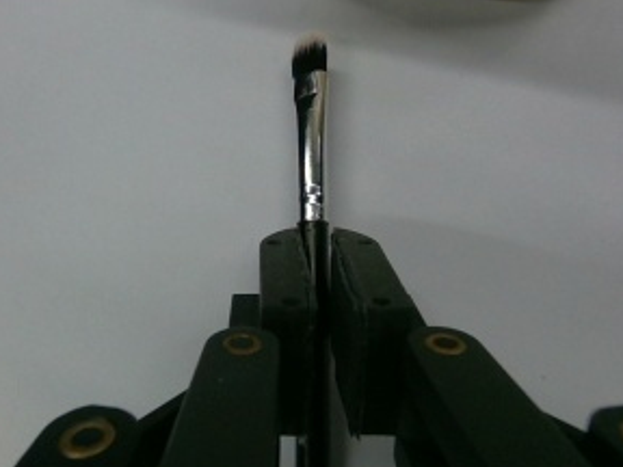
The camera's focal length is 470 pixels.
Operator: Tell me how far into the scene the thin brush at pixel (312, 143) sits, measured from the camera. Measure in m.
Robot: 0.119 meters
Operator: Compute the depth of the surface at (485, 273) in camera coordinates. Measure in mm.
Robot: 112 millimeters
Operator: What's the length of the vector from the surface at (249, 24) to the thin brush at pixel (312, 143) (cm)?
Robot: 5.3 centimeters
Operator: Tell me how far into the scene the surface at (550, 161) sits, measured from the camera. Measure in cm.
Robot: 11.7 centimeters
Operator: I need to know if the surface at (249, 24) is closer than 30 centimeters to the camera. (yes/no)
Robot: Yes
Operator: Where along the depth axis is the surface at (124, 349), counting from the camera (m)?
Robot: 0.120 meters
